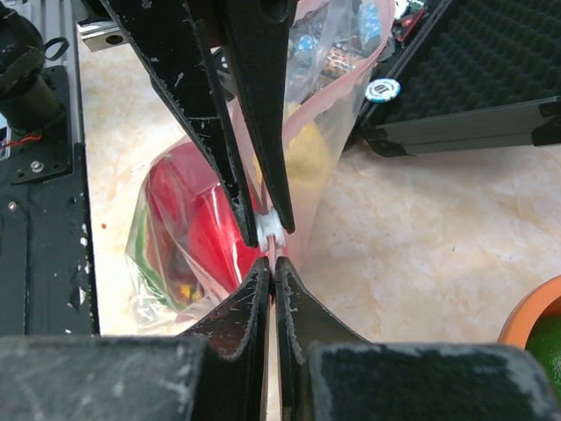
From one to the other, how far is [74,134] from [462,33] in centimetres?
50.4

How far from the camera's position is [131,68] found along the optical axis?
0.552 meters

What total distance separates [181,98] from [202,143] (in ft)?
0.049

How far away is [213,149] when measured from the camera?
0.368ft

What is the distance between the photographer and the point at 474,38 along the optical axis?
0.441 m

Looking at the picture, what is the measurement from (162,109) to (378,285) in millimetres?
355

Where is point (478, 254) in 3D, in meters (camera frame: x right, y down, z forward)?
(0.203, 0.046, 0.385)

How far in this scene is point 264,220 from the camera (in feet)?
0.442

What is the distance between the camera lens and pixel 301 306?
9.5cm

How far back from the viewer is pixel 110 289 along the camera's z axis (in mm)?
383

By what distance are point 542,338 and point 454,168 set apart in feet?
0.889

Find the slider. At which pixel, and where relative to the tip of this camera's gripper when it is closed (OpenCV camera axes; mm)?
(269, 230), offset (-1, -15, -17)

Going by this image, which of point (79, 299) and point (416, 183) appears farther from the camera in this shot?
point (416, 183)

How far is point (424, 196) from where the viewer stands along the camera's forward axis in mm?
423

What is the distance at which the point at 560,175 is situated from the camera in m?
0.430

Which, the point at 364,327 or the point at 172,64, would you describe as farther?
the point at 364,327

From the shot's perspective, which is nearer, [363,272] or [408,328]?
[408,328]

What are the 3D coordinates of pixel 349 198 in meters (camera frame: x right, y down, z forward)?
(0.077, -0.013, 0.425)
